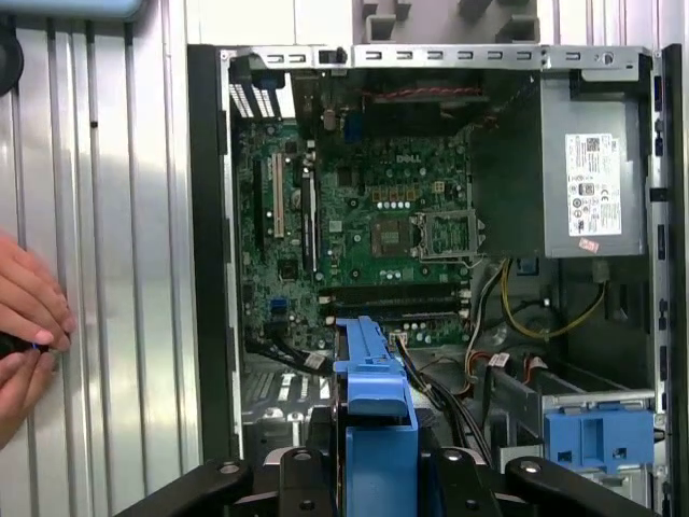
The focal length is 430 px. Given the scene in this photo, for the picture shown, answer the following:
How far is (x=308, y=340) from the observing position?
45.3 cm

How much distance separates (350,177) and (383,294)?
130mm

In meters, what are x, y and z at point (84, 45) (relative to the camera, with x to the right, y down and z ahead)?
(-0.278, -0.236, 0.455)

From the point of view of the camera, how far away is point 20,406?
0.409 m

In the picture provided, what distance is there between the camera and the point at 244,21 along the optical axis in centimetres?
46.4

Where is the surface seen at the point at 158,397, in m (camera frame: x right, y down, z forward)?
(-0.201, 0.145, 0.463)

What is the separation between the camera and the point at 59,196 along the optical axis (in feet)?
1.494

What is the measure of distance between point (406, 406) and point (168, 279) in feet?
1.295

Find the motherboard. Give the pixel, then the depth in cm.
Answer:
[366,205], 45.8 cm

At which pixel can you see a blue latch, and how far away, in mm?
[598, 431], 320 mm

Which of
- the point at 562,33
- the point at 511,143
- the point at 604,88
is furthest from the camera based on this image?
the point at 562,33

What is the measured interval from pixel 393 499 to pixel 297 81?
0.976 feet

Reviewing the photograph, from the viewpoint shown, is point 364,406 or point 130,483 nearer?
point 364,406

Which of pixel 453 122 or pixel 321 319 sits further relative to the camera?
pixel 321 319

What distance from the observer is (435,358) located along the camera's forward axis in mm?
471

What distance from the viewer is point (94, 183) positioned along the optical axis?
1.502ft

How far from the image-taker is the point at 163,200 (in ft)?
1.515

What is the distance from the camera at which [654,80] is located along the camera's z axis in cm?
31.7

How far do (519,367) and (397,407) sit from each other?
0.348 meters
